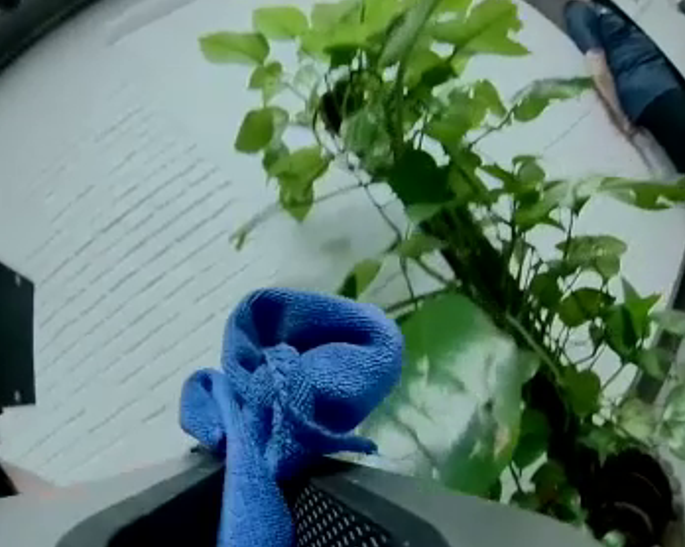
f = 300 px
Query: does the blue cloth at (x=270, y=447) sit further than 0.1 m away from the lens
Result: No.
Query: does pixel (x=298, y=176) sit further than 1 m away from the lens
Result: No.
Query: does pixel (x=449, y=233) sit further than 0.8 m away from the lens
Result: No.
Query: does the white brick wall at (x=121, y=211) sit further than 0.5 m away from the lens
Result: Yes.
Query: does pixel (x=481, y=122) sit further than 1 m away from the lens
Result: No.
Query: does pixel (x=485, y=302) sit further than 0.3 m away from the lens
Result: Yes.
